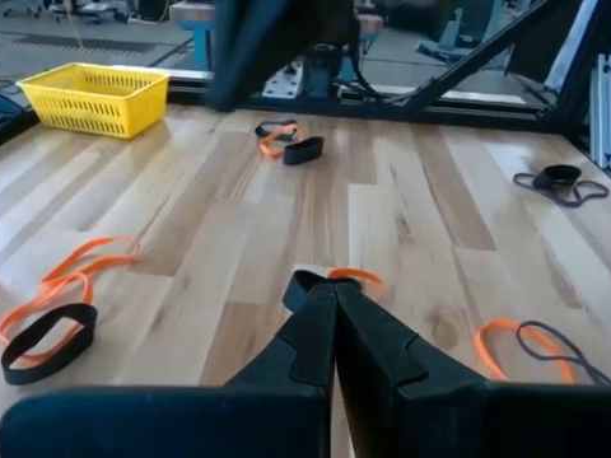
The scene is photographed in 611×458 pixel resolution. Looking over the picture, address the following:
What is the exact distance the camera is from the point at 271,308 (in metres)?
0.290

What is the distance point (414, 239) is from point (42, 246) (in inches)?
12.34

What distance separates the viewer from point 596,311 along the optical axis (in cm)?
30.7

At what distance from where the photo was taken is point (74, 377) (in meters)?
0.236

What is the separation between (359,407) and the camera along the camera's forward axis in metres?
0.078

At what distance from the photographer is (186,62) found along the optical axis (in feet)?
11.767

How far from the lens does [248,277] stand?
315 millimetres

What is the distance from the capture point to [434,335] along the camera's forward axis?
0.279 meters

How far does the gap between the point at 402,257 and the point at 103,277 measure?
9.33 inches

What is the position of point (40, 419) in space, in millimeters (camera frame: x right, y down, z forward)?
(-23, 16, 35)

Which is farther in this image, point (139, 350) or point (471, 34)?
point (471, 34)

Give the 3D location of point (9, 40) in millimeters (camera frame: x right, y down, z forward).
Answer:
(-2881, -1839, 3939)

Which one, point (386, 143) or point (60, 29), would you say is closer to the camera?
point (386, 143)

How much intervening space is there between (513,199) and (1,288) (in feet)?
1.539

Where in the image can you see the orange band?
(354, 275)

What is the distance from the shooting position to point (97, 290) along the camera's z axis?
294 mm

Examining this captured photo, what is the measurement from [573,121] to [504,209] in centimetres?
28.0

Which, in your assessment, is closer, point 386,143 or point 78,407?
point 78,407
